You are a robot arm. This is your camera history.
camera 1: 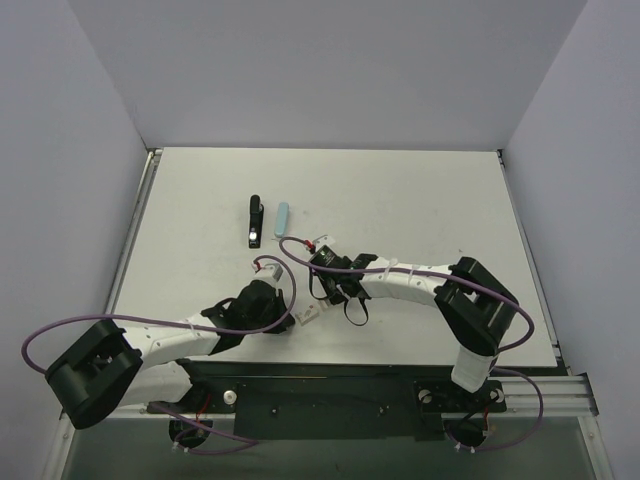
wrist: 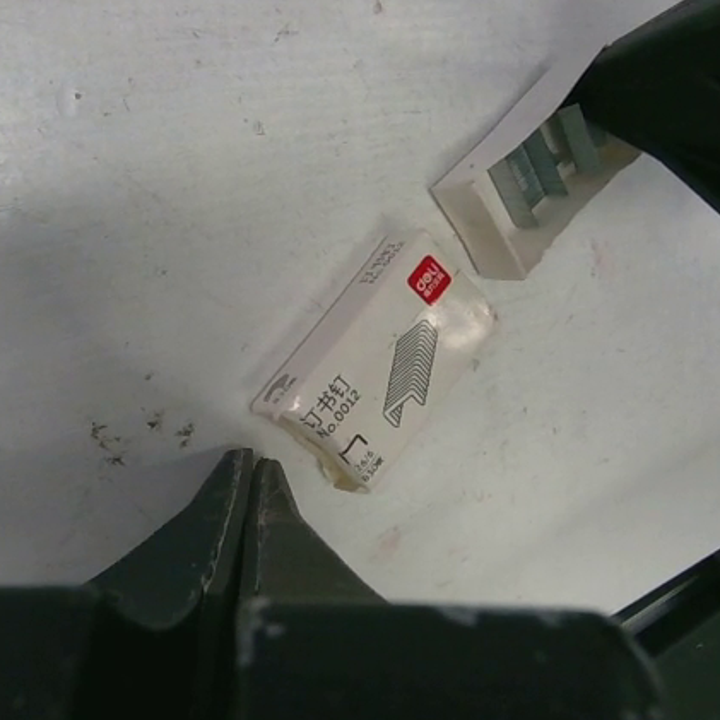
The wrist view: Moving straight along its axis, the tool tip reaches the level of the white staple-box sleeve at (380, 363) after 1.5 cm.
